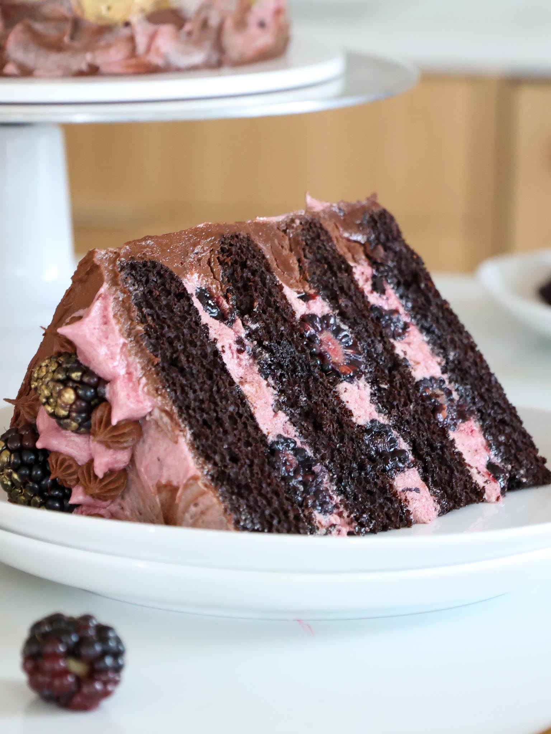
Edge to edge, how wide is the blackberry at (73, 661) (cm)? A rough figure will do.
Approx. 2 centimetres
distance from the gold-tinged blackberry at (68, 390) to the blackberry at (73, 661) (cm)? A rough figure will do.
Approx. 7 centimetres
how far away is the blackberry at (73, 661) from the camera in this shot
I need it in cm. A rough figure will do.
Approx. 33 centimetres
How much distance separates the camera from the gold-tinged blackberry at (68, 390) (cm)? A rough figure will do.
Approx. 37 centimetres
